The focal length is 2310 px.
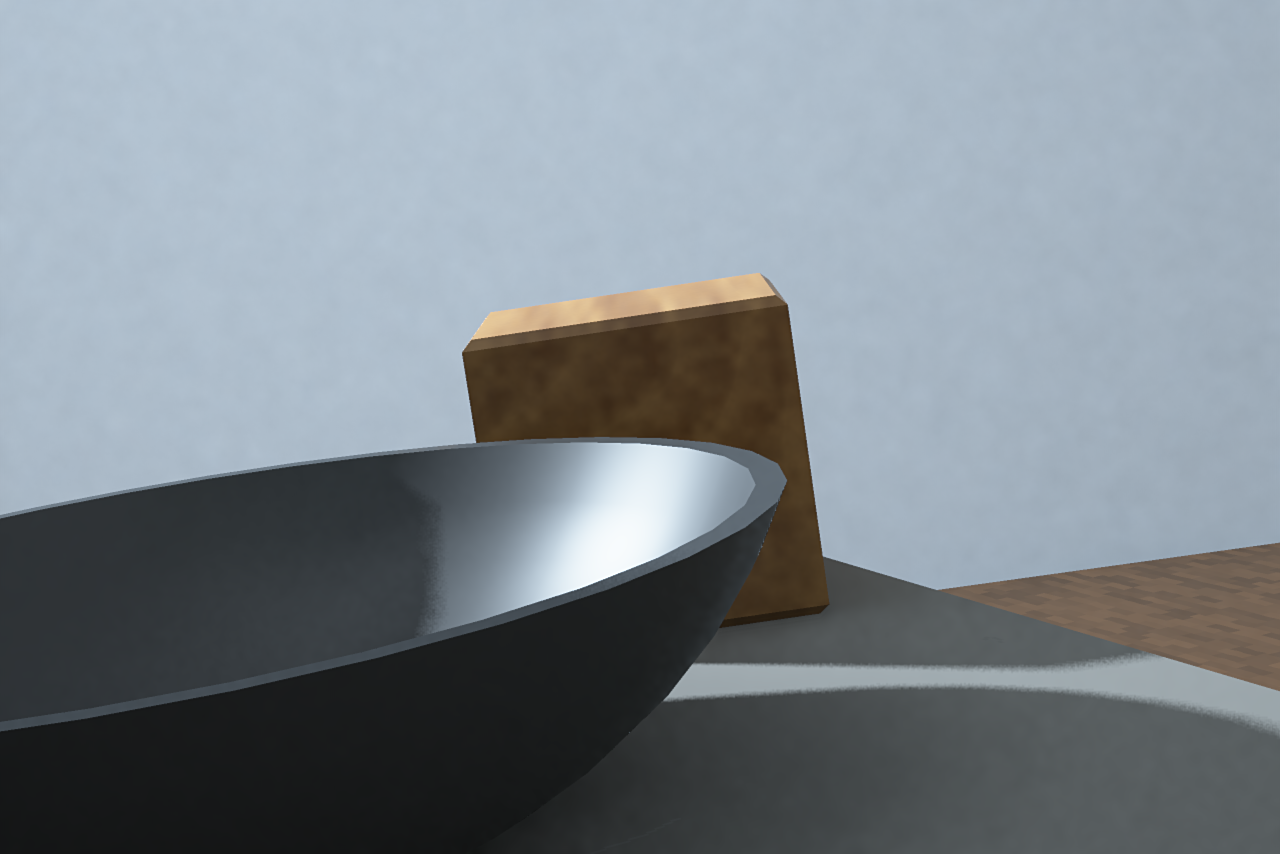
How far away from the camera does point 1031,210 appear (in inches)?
125.59

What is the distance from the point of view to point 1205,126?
3.168m

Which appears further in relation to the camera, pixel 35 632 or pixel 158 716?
pixel 35 632

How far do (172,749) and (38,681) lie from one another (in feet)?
0.333

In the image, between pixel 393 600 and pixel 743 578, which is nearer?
pixel 743 578

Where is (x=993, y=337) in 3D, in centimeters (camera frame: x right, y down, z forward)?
(49.2, -12.4, 321.6)

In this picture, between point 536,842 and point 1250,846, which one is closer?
point 1250,846

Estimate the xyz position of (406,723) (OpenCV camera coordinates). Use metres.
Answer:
(-0.018, 0.022, 0.174)

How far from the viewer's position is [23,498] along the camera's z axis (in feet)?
10.776

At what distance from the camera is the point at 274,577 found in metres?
0.274

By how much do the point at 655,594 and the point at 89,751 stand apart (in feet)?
0.155

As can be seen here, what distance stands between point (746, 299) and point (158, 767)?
0.132m

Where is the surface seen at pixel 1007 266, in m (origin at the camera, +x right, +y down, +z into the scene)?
(0.509, -0.222, 3.202)

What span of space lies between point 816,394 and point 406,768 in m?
3.069

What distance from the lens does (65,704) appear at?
260mm

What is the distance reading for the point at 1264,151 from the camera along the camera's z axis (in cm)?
317.0

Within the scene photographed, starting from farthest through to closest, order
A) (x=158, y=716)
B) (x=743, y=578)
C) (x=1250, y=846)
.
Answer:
(x=743, y=578)
(x=1250, y=846)
(x=158, y=716)

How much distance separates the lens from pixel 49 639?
266mm

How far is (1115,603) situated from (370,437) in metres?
1.051

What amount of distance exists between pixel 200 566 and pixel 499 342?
0.148 feet

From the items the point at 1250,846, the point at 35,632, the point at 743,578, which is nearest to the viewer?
the point at 1250,846

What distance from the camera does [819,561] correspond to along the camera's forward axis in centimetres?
28.7

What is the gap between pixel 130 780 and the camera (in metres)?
0.168
